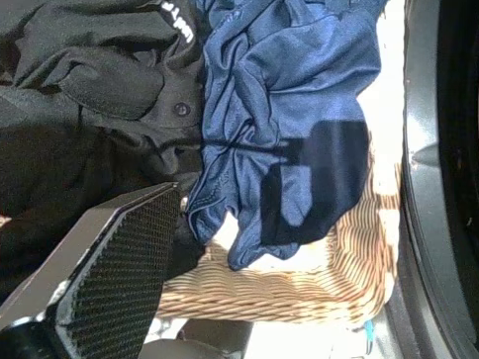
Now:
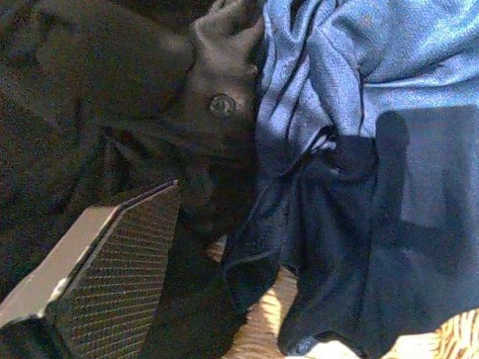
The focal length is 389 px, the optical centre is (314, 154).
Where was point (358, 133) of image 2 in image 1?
[268, 121]
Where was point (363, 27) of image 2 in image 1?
[265, 59]
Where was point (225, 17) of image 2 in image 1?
[181, 57]
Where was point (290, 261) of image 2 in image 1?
[231, 206]
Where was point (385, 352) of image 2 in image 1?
[294, 254]
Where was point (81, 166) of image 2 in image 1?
[87, 155]
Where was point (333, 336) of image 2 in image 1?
[262, 249]
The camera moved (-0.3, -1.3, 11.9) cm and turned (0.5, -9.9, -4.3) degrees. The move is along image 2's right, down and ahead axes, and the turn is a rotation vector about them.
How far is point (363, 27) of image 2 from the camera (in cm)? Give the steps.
Match in image 1: (265, 59)
Lens distortion: small
Corrected for the turn = (265, 59) rotated by (-0.5, 9.9, 4.3) degrees = (340, 62)
Shift in y = 62 − 27 = 35 px
Pixels from centre = 62 − 154 = -92 px
Depth = (focal length × move down − pixels from centre × move ahead) ÷ shift = (389 × (-1.3) − (-92) × 11.9) ÷ 35 = (-505.7 − (-1094.8)) ÷ 35 = 589.1 ÷ 35 = 16.8 cm
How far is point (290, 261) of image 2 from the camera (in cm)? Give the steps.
Match in image 1: (231, 206)
Lens distortion: small
Corrected for the turn = (231, 206) rotated by (-0.5, 9.9, 4.3) degrees = (296, 205)
Shift in y = 205 − 261 = -56 px
Pixels from centre = 205 − 154 = 51 px
Depth = (focal length × move down − pixels from centre × move ahead) ÷ shift = (389 × (-1.3) − 51 × 11.9) ÷ (-56) = (-505.7 − 606.9) ÷ (-56) = -1112.6 ÷ (-56) = 19.9 cm
